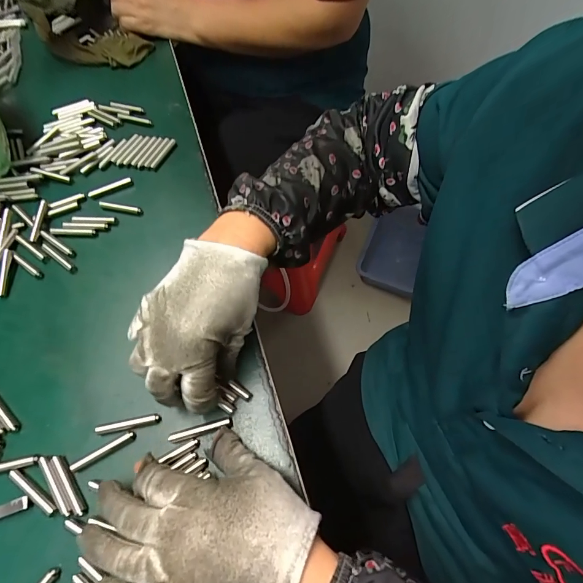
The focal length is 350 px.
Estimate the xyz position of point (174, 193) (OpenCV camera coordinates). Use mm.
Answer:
(-130, -109, 393)

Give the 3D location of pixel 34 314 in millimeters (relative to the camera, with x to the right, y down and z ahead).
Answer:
(-243, 22, 335)

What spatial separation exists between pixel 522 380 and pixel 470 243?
93 millimetres

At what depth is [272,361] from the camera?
104.6 centimetres

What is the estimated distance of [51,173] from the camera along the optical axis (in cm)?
40.7

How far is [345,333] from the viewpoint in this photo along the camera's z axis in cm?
111.3

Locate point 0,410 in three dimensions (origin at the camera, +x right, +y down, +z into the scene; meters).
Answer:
(-0.238, 0.097, 0.289)

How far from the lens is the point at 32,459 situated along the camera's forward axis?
27.1 centimetres

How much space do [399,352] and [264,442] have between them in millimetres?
211

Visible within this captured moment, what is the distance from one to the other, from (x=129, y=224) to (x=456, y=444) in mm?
367

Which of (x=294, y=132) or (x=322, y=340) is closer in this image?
(x=294, y=132)

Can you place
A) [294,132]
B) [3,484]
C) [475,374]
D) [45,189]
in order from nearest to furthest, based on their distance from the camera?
[475,374] < [3,484] < [45,189] < [294,132]

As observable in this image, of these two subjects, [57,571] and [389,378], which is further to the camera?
[389,378]

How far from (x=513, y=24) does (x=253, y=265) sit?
3.910ft

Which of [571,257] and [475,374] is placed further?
[475,374]

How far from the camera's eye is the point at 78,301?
34.0 cm

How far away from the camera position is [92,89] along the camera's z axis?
470 mm

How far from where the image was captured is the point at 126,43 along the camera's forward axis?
502 millimetres

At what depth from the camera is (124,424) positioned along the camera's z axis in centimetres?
27.8

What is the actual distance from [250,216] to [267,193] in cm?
2.1

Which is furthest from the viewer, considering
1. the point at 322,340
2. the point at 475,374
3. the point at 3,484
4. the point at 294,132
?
the point at 322,340

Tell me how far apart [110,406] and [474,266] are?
0.985ft

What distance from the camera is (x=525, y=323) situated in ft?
0.646
